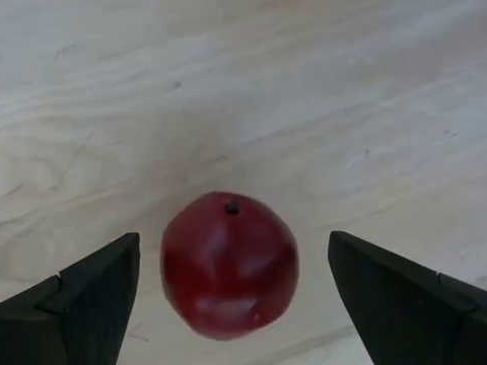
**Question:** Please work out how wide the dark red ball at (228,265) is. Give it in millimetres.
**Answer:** 43 mm

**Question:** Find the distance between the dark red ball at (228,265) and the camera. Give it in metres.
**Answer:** 0.093 m

